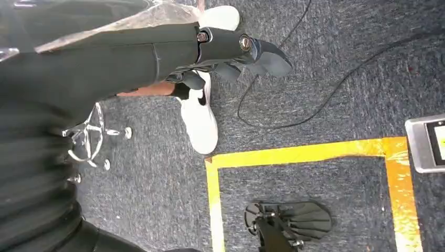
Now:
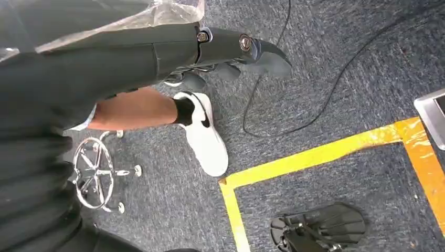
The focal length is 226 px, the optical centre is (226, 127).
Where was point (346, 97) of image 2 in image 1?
[343, 104]
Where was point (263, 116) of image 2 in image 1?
[260, 105]
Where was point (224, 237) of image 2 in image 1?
[201, 210]
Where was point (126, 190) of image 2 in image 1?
[113, 149]
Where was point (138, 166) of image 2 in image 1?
[128, 128]
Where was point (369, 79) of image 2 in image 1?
[369, 90]
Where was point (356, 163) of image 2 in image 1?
[337, 167]
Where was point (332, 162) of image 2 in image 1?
[316, 163]
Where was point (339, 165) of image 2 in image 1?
[321, 167]
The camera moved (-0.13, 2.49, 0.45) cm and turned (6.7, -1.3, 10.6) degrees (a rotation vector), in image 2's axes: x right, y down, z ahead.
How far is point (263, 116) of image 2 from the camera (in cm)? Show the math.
Same point in image 1: (260, 105)
Lens distortion: small
Corrected for the turn = (260, 105) rotated by (-6.7, 1.3, -10.6) degrees = (263, 125)
Disparity in y = 125 - 116 = 9 px, too small to triangulate
Depth ~ 63.7 cm
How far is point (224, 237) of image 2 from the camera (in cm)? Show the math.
Same point in image 1: (201, 210)
Lens distortion: small
Corrected for the turn = (201, 210) rotated by (-6.7, 1.3, -10.6) degrees = (224, 244)
Disparity in y = 244 - 237 = 7 px, too small to triangulate
Depth ~ 69.7 cm
